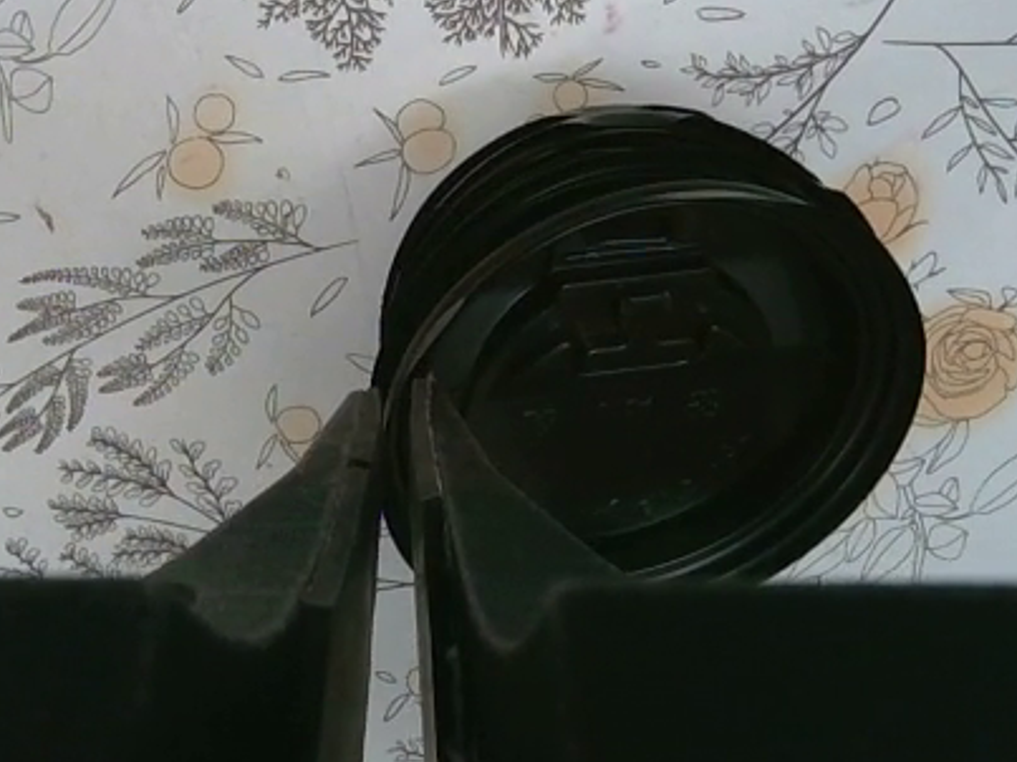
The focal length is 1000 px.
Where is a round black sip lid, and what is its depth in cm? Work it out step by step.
Location: (664, 326)
Endpoints: (381, 320), (922, 359)
Apparent span = √((922 − 381)² + (359 − 320)²) = 542 px
Real span ≈ 9.5 cm
Depth = focal length × real span ÷ apparent span = 1000 × 9.5 ÷ 542 = 17.5 cm
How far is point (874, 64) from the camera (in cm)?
19.6
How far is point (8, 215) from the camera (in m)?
0.206
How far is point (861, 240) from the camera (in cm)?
16.4
